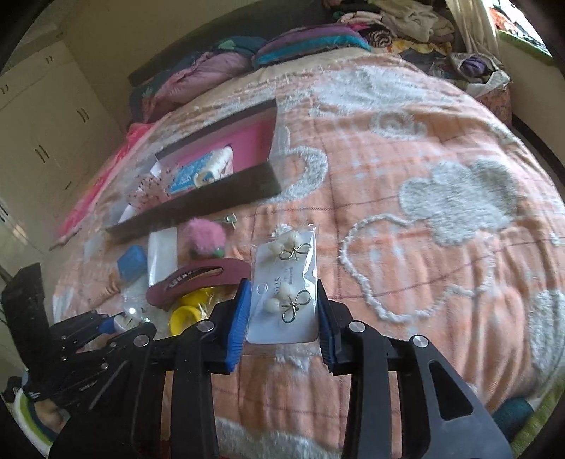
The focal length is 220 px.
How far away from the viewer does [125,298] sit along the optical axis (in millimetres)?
217

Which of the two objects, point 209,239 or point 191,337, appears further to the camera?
point 209,239

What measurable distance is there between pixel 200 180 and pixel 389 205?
0.188 meters

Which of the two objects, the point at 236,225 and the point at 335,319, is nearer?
the point at 335,319

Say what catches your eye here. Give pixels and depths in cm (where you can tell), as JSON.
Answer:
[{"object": "clear sleeve", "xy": [287, 289]}, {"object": "tray", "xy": [211, 201], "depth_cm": 22.5}]

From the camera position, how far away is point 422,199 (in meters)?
0.157

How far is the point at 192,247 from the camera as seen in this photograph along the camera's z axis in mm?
190

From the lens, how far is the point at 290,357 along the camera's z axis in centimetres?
12.6

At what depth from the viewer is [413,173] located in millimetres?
174

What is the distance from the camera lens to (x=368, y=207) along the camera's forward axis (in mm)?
172

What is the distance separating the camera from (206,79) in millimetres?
1023

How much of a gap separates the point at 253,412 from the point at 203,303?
0.328 ft

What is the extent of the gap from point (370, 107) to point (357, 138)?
107mm

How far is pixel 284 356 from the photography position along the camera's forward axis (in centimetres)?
12.7

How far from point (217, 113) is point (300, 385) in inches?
24.95

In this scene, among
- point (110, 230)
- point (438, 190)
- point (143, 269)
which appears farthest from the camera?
point (110, 230)

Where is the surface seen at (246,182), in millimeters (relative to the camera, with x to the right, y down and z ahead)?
(-34, -48, 207)

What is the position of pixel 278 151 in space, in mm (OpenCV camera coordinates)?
(-3, -89, 232)
